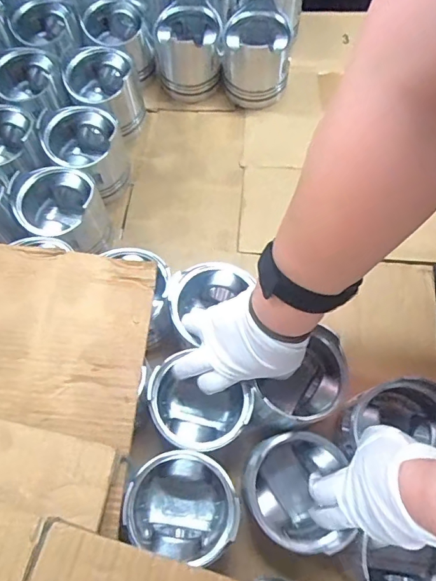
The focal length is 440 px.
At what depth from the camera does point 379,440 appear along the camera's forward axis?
366 millimetres

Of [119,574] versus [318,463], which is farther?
[318,463]

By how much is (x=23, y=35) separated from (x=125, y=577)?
76.2cm

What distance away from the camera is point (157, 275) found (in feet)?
1.581

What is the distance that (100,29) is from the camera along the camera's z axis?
72.9cm

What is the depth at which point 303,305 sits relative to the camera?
34.6 cm

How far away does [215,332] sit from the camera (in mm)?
433

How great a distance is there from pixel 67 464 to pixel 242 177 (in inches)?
18.55

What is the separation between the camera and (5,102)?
2.032ft

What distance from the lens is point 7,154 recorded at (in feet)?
2.146

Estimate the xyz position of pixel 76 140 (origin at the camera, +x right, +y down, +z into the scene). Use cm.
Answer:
(-21.2, -22.4, 65.1)

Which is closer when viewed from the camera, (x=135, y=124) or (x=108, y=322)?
(x=108, y=322)

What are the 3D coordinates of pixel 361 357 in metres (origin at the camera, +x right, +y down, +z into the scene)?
(0.186, 0.088, 0.576)

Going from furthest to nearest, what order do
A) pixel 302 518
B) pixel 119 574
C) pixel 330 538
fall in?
pixel 302 518
pixel 330 538
pixel 119 574

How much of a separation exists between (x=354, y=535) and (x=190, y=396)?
219 mm

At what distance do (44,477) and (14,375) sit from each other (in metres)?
0.107

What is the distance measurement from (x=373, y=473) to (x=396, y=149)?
25.2cm

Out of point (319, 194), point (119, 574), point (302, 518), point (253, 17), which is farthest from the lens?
point (253, 17)

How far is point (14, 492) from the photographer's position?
378mm

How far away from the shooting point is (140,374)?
43.3 centimetres

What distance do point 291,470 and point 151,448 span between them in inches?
6.21

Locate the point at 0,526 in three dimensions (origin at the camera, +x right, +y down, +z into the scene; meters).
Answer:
(-0.185, 0.201, 0.365)

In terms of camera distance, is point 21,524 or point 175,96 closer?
point 21,524
